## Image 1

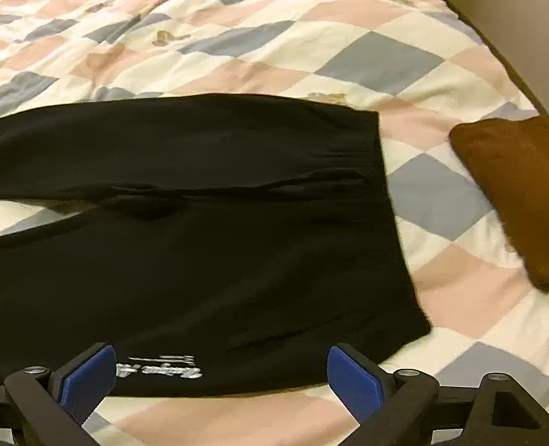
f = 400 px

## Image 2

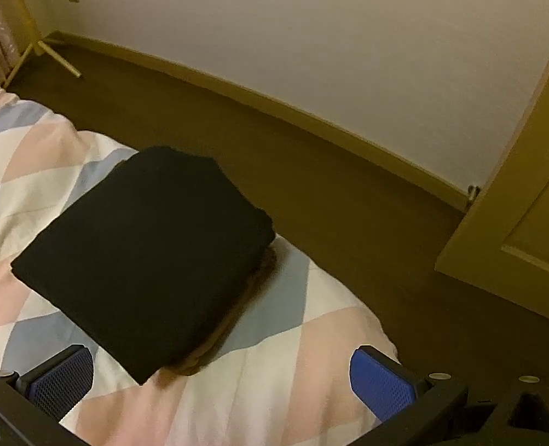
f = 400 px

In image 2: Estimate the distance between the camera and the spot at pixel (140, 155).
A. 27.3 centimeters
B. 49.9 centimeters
B
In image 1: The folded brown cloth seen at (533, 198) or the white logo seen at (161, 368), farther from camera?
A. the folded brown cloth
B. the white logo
A
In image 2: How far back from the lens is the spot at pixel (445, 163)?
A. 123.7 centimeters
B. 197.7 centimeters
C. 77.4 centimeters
A
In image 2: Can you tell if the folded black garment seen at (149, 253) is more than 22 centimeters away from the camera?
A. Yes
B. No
A
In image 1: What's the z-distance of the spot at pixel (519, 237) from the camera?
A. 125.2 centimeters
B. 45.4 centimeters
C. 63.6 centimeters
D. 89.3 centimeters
B
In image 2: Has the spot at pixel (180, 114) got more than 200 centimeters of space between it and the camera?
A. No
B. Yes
A
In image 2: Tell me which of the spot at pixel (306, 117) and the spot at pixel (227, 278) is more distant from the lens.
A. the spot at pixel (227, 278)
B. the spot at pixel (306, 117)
B
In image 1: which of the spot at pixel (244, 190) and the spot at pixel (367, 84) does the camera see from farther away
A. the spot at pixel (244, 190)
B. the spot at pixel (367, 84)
B
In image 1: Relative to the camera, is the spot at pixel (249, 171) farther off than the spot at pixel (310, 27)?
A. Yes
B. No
B
